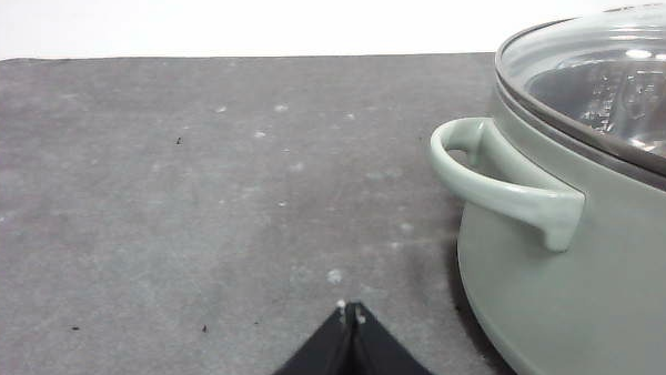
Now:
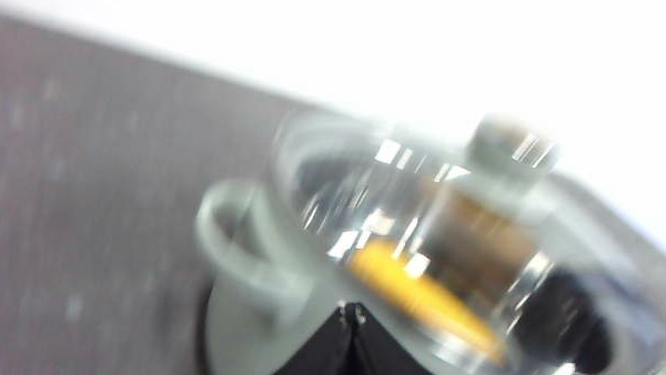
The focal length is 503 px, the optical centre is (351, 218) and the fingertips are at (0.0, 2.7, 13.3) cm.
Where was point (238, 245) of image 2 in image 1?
[479, 172]
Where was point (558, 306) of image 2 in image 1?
out of view
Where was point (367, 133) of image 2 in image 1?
[609, 28]
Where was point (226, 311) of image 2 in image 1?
[482, 241]
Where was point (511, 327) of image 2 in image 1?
out of view
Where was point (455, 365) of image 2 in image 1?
out of view
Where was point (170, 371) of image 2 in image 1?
[434, 321]
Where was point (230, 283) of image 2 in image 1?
[480, 209]
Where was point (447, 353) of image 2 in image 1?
out of view
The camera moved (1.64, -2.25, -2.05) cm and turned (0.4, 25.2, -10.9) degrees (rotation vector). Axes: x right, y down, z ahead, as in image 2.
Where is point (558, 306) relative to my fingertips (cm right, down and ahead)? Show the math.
Same point in image 1: out of view, so can't triangulate
Depth: about 34.3 cm
Right of the camera = (x - centre x) * depth / focal length = (558 - 351) * 34.3 / 503 = 14.1 cm
Down from the camera = (y - centre y) * depth / focal length = (306 - 218) * 34.3 / 503 = 6.0 cm
Offset = (right, down, depth) - fingertips = (14.1, 6.0, 34.3) - (0.0, 2.7, 13.3) = (14.1, 3.3, 21.0) cm
Between the fingers? no
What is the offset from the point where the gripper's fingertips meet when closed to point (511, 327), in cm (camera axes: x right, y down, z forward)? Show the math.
Same point in image 1: out of view, so can't triangulate
Depth: about 36.8 cm
Right of the camera = (x - centre x) * depth / focal length = (511 - 351) * 36.8 / 503 = 11.7 cm
Down from the camera = (y - centre y) * depth / focal length = (327 - 218) * 36.8 / 503 = 8.0 cm
Offset = (right, down, depth) - fingertips = (11.7, 8.0, 36.8) - (0.0, 2.7, 13.3) = (11.7, 5.3, 23.5) cm
Between the fingers? no
